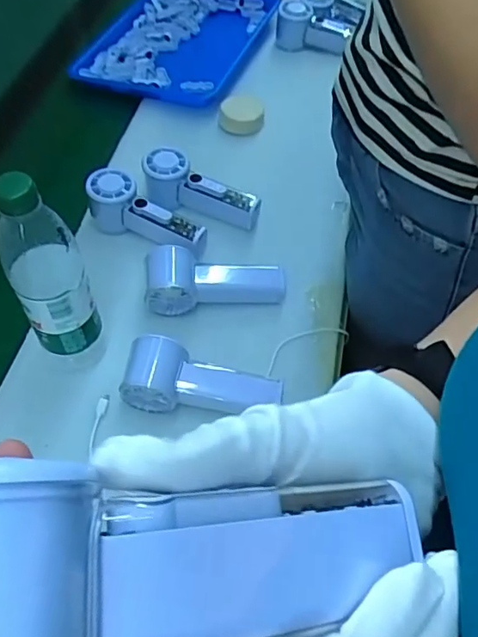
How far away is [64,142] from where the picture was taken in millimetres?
1023

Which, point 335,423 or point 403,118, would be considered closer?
point 335,423

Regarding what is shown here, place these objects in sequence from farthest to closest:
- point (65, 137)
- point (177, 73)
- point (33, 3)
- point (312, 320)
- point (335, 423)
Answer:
point (33, 3)
point (65, 137)
point (177, 73)
point (312, 320)
point (335, 423)

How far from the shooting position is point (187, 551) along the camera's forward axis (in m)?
0.139

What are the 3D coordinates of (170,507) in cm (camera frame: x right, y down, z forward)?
(-1.8, 4.9, 14.5)

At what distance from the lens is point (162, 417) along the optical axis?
55.0 centimetres

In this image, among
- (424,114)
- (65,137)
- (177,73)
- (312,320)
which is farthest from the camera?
(65,137)

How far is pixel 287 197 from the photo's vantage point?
844 millimetres

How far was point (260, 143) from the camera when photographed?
2.838 ft

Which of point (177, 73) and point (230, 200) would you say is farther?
point (177, 73)

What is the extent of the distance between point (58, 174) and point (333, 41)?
0.555 m

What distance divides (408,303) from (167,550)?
429 mm

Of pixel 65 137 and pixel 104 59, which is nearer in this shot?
pixel 104 59

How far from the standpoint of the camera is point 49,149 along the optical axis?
1052mm

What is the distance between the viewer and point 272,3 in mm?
989

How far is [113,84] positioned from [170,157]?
274 mm

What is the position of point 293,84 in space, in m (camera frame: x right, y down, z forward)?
(0.086, -0.369, 0.896)

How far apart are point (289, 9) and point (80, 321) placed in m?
0.704

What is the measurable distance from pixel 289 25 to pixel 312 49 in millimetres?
54

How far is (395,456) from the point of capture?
0.634 ft

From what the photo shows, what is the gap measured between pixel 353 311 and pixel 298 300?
6.3cm

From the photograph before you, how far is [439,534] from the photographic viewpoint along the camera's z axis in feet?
0.686

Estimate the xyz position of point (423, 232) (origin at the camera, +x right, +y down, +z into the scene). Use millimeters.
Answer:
(157, -73, 481)
